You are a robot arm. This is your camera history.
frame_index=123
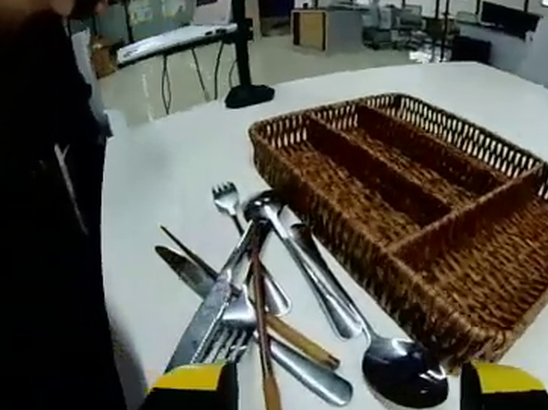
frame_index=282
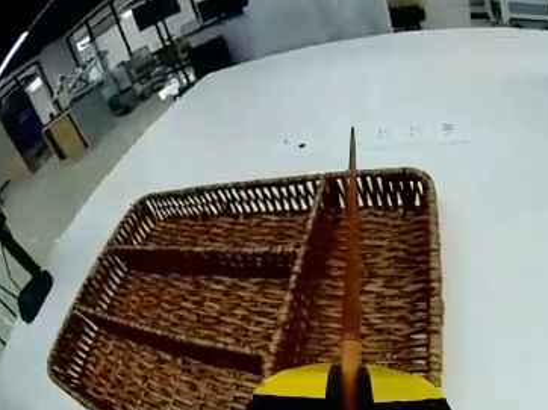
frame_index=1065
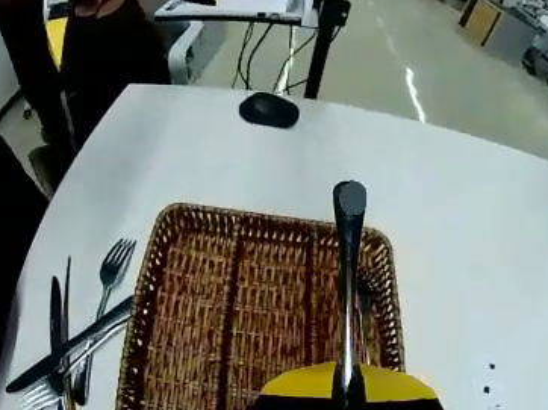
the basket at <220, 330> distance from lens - 1 ft
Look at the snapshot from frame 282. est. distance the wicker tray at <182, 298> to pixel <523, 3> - 9 ft
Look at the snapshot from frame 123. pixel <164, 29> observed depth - 18 ft
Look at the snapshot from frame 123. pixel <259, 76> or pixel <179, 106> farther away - pixel <259, 76>
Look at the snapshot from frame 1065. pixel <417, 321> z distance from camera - 1 ft
